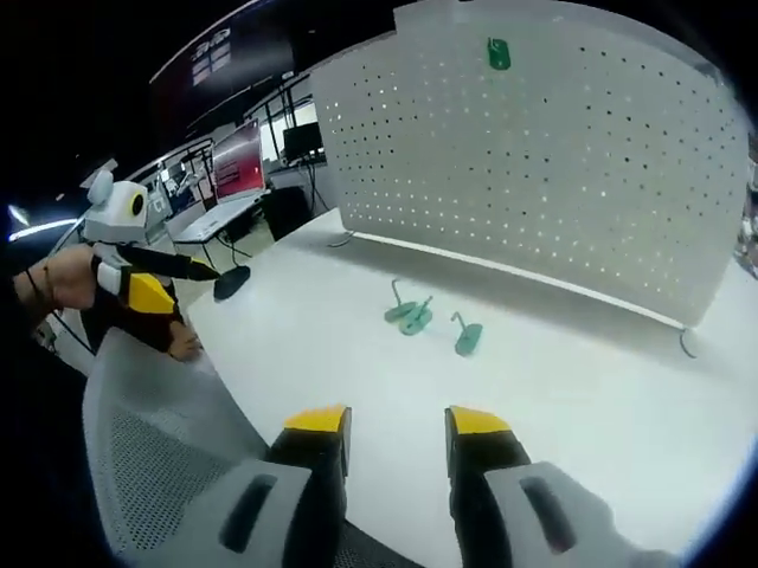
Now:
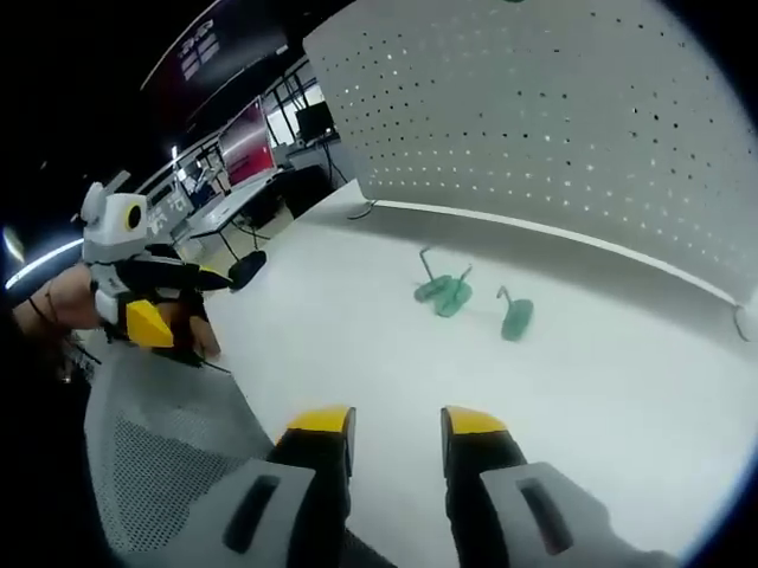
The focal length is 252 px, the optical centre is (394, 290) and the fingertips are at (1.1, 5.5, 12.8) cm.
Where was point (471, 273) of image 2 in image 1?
[432, 300]
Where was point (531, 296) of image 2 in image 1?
[481, 321]
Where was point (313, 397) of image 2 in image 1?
[296, 401]
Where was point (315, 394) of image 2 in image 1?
[299, 398]
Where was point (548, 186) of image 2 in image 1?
[505, 231]
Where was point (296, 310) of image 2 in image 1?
[280, 324]
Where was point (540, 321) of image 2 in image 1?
[490, 342]
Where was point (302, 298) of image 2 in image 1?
[285, 314]
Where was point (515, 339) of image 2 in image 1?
[467, 356]
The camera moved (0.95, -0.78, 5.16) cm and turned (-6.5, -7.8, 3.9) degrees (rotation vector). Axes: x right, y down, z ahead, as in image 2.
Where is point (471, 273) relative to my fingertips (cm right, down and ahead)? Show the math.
Same point in image 1: (432, 300)
Lens distortion: small
Corrected for the turn = (432, 300) rotated by (6.5, 7.8, -3.9) degrees = (468, 267)
Parallax in y = 267 - 273 = -6 px, too small to triangulate
Depth by eye ~ 27.0 cm
Right of the camera ~ 8.5 cm
Down from the camera ~ -2.0 cm
From the fingertips = (right, down, depth) - fingertips = (8.5, -2.0, 27.0) - (1.1, 5.5, 12.8) = (7.4, -7.5, 14.2) cm
Between the fingers? no
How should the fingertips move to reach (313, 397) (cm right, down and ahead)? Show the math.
Same point in image 1: (296, 401)
Lens distortion: too large to triangulate
Depth by eye ~ 21.5 cm
Right of the camera ~ -7.7 cm
Down from the camera ~ 10.1 cm
From the fingertips = (right, down, depth) - fingertips = (-7.7, 10.1, 21.5) - (1.1, 5.5, 12.8) = (-8.8, 4.6, 8.7) cm
Between the fingers? no
